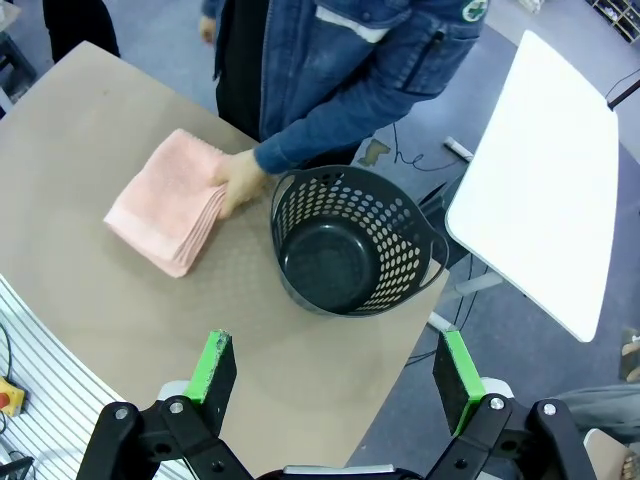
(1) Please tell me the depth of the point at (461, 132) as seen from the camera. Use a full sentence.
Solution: The range from the camera to the point at (461, 132) is 2.10m.
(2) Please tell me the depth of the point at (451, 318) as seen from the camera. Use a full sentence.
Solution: The range from the camera to the point at (451, 318) is 1.70m.
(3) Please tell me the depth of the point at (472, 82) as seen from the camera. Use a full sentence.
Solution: The range from the camera to the point at (472, 82) is 2.27m.
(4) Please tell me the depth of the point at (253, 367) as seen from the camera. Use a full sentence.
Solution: The range from the camera to the point at (253, 367) is 0.65m.
